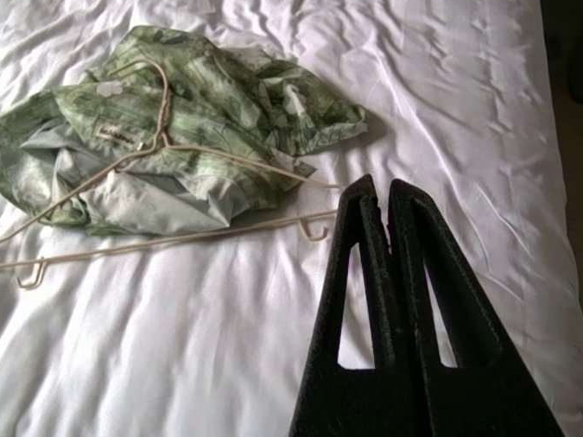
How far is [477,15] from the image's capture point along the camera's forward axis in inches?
30.07

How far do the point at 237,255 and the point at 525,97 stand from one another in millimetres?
413

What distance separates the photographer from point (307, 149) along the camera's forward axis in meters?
0.647

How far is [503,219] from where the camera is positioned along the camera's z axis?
0.573m

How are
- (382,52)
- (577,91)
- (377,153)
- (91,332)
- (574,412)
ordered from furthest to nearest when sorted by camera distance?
(577,91), (382,52), (377,153), (91,332), (574,412)

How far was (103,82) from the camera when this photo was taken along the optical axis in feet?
2.136

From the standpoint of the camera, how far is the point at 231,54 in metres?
0.691

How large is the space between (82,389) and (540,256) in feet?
1.525

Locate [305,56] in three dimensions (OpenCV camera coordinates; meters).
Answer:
(0.019, -0.217, 0.745)

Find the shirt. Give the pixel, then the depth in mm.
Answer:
[174, 126], 635 mm

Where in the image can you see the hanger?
(150, 242)

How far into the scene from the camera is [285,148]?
0.648 m

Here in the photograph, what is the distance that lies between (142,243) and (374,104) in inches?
12.50

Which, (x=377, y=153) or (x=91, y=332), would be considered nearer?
(x=91, y=332)

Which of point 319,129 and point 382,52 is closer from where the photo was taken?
point 319,129

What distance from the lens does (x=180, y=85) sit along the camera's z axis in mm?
652

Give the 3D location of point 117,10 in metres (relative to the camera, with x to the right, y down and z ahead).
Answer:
(-0.254, -0.307, 0.842)

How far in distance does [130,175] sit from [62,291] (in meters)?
0.139

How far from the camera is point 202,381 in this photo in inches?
20.44
